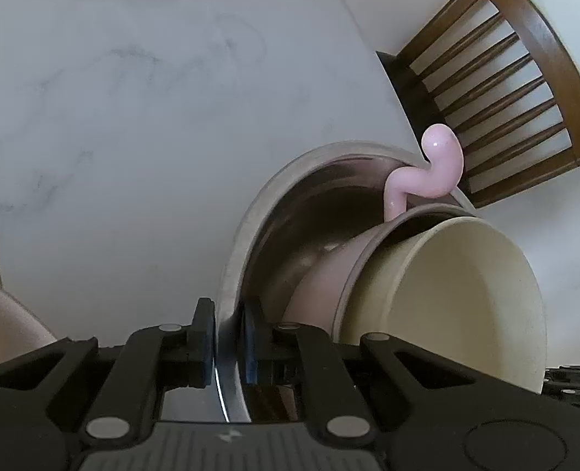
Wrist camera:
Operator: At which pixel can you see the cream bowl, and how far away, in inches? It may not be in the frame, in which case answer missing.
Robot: 452,292, 7 in
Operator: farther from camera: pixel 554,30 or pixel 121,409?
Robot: Pixel 554,30
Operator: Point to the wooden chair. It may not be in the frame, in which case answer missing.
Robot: 506,79
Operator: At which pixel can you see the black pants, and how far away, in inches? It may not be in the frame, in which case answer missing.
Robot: missing
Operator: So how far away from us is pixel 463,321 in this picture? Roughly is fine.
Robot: Approx. 7 in
